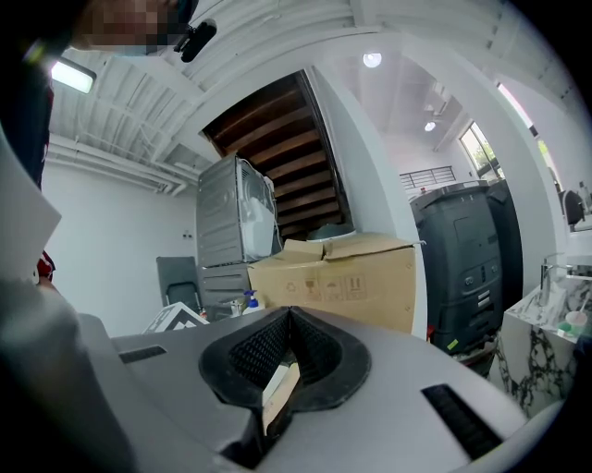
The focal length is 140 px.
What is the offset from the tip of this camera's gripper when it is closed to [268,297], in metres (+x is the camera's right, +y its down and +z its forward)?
(-0.078, 0.145, 0.329)

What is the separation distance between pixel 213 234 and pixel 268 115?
1.36m

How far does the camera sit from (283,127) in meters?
1.28

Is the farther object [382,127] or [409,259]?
[382,127]

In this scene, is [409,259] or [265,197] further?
[265,197]

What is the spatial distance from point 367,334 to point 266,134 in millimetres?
1780

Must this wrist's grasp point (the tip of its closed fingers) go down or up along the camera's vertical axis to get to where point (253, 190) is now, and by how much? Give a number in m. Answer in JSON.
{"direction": "up", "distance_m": 0.413}

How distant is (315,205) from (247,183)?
138.7cm

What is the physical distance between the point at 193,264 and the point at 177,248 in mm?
370

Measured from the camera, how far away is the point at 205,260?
3.032ft

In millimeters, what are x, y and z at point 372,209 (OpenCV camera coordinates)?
(477, -171, 787)

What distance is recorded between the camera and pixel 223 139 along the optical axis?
138.5cm

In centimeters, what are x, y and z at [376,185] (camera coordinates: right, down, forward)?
(39.2, -24.7, 58.8)

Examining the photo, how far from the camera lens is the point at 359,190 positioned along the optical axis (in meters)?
1.07

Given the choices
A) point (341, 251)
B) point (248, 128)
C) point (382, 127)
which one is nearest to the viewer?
point (341, 251)

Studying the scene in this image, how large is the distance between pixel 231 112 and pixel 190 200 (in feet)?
5.80

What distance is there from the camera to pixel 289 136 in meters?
1.42

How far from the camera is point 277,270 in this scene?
0.41m

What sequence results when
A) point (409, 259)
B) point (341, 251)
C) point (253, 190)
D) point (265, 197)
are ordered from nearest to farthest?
point (409, 259) < point (341, 251) < point (253, 190) < point (265, 197)

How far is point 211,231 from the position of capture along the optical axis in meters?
0.92

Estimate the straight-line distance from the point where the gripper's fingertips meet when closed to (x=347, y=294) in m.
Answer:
0.29

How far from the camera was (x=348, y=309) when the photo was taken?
13.31 inches

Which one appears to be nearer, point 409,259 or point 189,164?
point 409,259

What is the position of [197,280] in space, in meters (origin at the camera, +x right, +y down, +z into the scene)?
(-1.560, 0.699, 1.935)

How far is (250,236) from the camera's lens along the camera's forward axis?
86.0cm

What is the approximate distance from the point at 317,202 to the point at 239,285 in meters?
1.67

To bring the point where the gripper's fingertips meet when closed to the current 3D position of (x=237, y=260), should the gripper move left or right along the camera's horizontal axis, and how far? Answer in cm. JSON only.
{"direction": "left", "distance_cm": 34.8}
